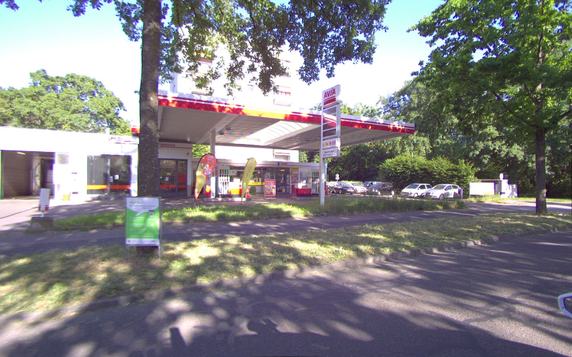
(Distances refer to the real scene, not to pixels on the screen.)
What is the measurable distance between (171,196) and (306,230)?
1633 cm

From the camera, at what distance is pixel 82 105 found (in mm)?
35502

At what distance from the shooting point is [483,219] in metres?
11.9

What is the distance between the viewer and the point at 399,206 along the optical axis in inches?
665

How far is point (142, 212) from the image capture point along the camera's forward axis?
5470mm

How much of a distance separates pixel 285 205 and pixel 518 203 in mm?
18731

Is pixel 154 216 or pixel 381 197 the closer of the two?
pixel 154 216

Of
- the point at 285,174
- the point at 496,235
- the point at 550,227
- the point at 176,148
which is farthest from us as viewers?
the point at 285,174

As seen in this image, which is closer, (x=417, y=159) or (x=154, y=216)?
(x=154, y=216)

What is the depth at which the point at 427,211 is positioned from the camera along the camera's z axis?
15320mm

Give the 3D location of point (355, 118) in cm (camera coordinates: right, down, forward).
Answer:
(418, -375, 1830)

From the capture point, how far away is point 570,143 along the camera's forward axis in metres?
34.4

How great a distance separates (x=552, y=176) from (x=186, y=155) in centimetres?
4744

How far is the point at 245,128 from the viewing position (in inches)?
812

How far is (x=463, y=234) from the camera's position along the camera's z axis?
29.6 ft

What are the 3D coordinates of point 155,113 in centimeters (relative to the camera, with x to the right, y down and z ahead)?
(-261, -127, 575)

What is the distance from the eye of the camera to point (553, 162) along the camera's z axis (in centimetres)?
3497

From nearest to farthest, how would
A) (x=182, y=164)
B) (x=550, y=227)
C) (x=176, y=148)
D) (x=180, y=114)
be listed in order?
(x=550, y=227), (x=180, y=114), (x=176, y=148), (x=182, y=164)

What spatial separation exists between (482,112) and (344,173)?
49122 millimetres

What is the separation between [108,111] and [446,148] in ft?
157

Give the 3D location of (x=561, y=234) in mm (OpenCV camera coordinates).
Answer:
(8958, 1705, 9628)

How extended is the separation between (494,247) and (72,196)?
23.2 m

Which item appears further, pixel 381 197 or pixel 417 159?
pixel 417 159
